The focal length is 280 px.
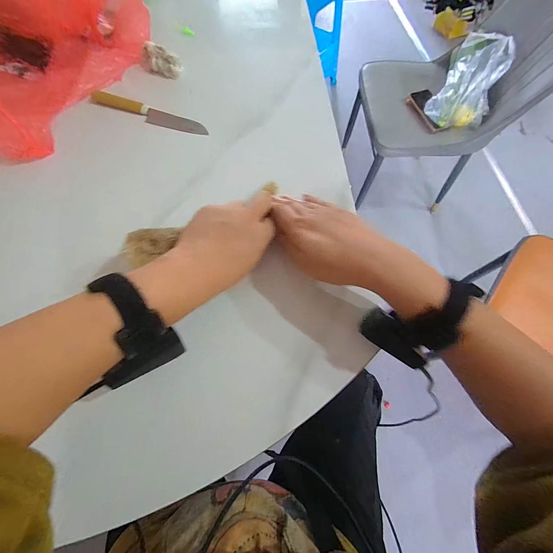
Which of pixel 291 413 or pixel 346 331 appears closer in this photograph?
pixel 291 413

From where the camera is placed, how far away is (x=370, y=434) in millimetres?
534

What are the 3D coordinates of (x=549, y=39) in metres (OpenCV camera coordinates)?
(0.742, -0.645, 0.749)

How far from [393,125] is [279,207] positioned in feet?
2.656

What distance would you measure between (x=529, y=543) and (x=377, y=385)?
414 mm

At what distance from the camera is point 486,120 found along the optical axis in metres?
0.856

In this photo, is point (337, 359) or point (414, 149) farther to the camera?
point (414, 149)

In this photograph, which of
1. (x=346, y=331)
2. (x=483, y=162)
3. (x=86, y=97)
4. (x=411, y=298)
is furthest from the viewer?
(x=483, y=162)

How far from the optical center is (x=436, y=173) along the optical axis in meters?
1.252

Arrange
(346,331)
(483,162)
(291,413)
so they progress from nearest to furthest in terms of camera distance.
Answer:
(291,413)
(346,331)
(483,162)

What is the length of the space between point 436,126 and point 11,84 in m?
1.020

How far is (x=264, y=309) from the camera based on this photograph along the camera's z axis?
31.6cm

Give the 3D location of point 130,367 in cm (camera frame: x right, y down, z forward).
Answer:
(-13.0, 8.1, 24.5)

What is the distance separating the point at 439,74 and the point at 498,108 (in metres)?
0.265

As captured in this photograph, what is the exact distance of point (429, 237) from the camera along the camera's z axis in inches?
49.04

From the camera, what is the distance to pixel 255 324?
0.314 meters

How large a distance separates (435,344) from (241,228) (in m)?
0.216

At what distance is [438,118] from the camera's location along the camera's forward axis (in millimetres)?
855

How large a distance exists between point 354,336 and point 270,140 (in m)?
0.310

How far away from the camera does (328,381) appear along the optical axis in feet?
0.956

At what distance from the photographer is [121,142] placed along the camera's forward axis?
0.410m

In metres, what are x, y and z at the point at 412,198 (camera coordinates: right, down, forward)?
(0.639, -0.368, 1.298)

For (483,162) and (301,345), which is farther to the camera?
(483,162)
